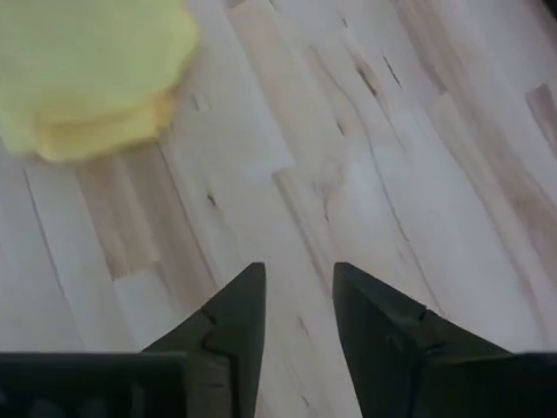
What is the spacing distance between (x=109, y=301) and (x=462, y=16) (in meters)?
0.364

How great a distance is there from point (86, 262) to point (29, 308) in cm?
6.2

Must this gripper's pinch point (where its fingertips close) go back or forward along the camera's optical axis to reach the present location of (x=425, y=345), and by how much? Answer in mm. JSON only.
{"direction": "back", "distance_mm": 49}

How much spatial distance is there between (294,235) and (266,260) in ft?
0.096

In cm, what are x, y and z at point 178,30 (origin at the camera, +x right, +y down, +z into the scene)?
(-8.4, -14.9, 31.2)

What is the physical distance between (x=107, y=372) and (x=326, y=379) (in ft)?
0.892

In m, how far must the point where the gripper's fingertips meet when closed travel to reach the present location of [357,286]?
0.025

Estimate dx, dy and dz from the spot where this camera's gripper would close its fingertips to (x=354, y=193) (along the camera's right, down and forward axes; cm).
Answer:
(5.2, -3.1, 18.5)

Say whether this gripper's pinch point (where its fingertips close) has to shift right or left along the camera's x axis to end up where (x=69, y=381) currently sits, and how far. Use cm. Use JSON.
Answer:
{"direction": "left", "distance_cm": 2.6}

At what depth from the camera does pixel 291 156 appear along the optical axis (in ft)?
0.993

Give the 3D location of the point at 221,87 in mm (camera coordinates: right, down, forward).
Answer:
(-49, -102, 316)

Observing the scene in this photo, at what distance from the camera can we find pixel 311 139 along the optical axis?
303 mm

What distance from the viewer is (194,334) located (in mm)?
63

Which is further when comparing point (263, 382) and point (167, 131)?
point (167, 131)

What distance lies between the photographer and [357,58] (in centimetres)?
30.8

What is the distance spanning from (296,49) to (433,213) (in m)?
0.171

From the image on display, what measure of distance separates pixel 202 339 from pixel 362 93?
0.279 metres

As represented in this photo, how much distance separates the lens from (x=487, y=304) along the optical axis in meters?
0.274

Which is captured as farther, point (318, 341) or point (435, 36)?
point (435, 36)

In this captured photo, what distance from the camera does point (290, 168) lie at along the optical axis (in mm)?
301

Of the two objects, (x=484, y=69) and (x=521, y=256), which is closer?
(x=521, y=256)

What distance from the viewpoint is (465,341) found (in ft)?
0.204

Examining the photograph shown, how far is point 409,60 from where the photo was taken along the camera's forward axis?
11.96 inches

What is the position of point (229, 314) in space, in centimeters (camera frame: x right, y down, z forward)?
(-0.9, 2.0, 7.1)

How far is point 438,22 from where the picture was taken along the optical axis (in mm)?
305
